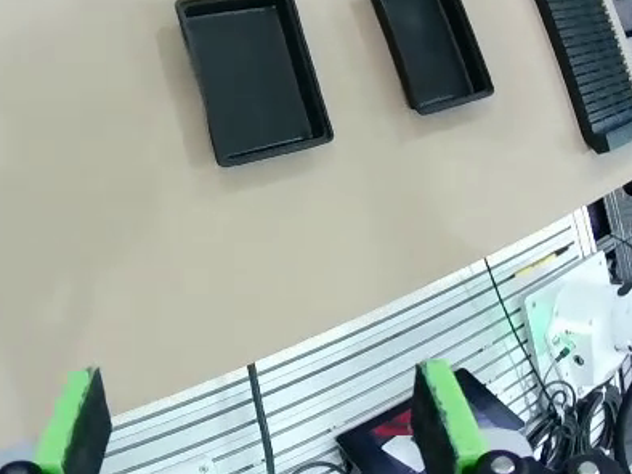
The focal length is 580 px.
Looking through the camera, pixel (x=435, y=177) is about 73.3cm away.
In this image, the depth of pixel (x=602, y=39) is roughly 88.6cm.
Pixel (x=616, y=246) sits 203.9cm from the camera.
Pixel (x=440, y=407) appears at a camera distance of 12.4cm.
The Euclidean distance from pixel (x=615, y=140) to pixel (x=257, y=370) measures 65.4cm.
Looking through the camera, pixel (x=615, y=140) is about 84.0cm away.
The straight-line distance between pixel (x=616, y=246) and pixel (x=440, y=407) is 222.8cm.
